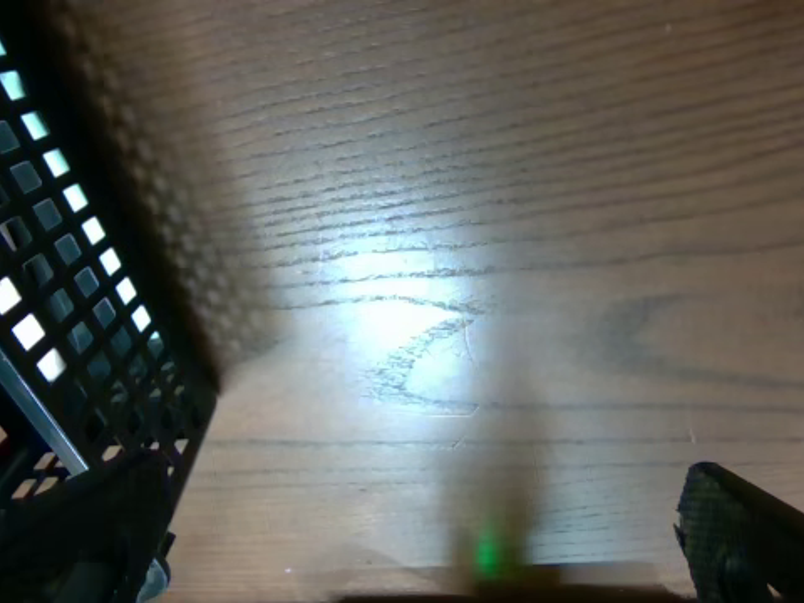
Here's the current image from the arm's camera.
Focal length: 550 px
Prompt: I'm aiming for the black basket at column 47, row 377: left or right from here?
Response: Left.

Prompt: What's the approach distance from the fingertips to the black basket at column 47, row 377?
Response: Around 0.057 m forward.

